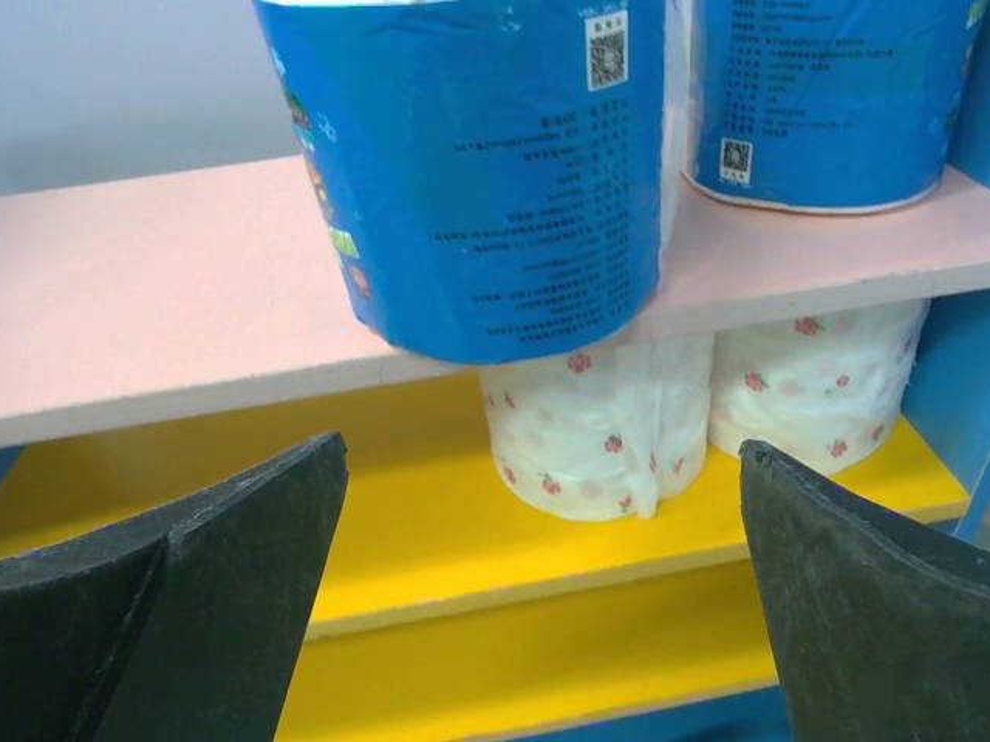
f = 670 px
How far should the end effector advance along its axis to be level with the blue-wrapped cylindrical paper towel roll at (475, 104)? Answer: About 0.062 m, forward only.
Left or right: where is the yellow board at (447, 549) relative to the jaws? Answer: Left, as far as I can tell.
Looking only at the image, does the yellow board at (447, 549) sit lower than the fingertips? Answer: Yes.
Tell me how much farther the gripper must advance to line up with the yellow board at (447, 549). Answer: About 0.053 m along the axis.
